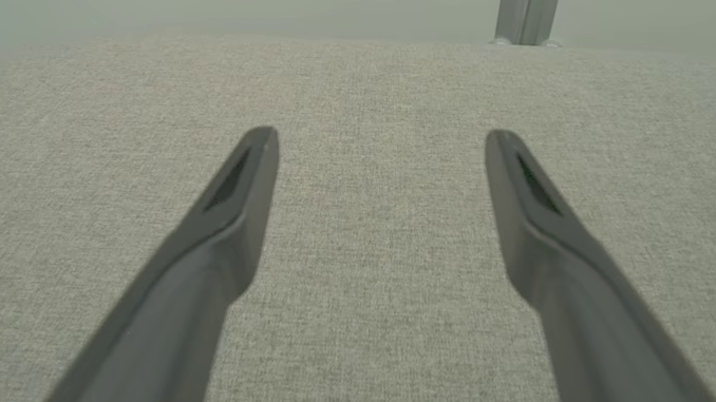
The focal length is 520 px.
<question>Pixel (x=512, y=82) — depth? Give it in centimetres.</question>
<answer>That's 34.7 centimetres.</answer>
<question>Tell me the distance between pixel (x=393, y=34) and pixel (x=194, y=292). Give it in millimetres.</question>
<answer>Best guess: 684 millimetres.</answer>
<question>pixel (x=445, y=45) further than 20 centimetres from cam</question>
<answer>yes</answer>
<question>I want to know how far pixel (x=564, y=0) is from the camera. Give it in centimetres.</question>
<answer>Estimated at 65.6 centimetres.</answer>
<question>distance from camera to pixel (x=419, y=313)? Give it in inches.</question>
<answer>It's about 8.3 inches away.</answer>
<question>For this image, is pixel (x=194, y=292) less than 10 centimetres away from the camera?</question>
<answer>yes</answer>
